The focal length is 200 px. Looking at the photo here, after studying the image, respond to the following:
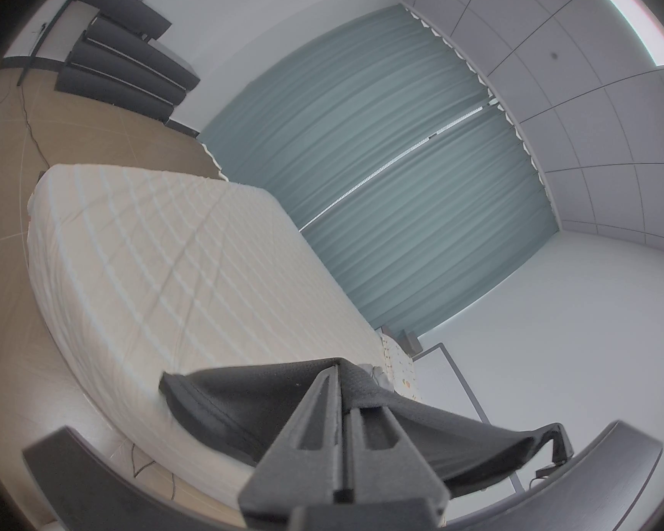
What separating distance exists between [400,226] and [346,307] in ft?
3.034

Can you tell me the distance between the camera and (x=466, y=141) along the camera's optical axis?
4.893 feet

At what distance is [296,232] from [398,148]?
1.206 m

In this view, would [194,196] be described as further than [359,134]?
No

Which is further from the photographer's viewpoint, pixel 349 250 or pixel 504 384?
pixel 349 250

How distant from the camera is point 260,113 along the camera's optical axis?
1664 mm

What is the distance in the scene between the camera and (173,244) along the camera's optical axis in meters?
0.453

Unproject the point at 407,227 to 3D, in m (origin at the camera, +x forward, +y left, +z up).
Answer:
(1.768, -0.707, 0.355)

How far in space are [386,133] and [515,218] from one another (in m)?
1.599

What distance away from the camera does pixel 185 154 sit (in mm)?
1431

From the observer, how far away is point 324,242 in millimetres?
1897

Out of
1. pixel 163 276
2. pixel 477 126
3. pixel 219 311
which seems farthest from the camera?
pixel 477 126

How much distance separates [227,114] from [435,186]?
2.281m

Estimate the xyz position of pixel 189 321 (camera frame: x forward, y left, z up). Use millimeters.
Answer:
(385, 324, -123)

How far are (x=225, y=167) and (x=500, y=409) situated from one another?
121.31 inches

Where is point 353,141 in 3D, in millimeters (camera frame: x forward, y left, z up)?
(1646, -184, 1142)

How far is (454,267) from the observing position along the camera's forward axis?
1.797 m

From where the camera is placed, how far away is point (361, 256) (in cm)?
188.7

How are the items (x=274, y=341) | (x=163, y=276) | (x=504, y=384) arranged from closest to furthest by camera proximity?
1. (x=163, y=276)
2. (x=274, y=341)
3. (x=504, y=384)

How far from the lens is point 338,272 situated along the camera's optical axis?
76.76 inches

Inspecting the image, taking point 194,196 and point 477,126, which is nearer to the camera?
point 194,196

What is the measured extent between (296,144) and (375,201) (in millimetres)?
928

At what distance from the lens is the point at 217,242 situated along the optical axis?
630 millimetres
